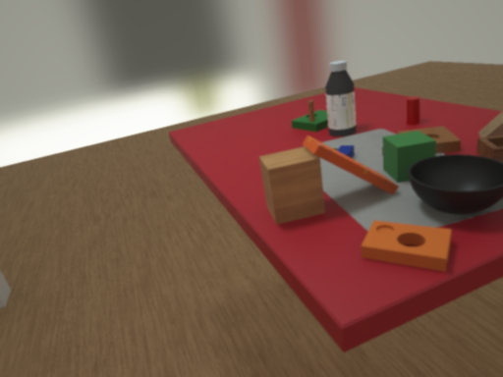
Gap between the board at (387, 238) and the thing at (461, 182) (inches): 1.3
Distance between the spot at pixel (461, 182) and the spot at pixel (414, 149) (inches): 2.7
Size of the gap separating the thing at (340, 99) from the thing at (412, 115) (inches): 3.7
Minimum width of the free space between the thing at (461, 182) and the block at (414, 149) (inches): 1.1
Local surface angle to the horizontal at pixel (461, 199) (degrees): 74
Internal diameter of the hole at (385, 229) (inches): 0.7
